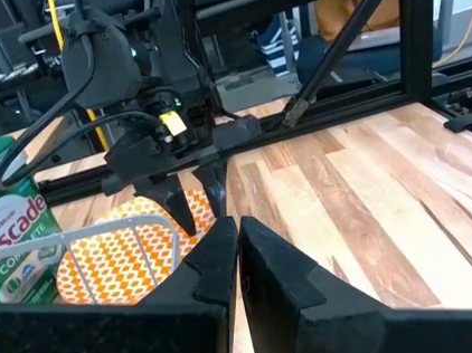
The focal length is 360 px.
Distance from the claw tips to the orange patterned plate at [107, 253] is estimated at 35.9 centimeters.
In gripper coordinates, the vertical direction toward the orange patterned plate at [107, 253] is down.
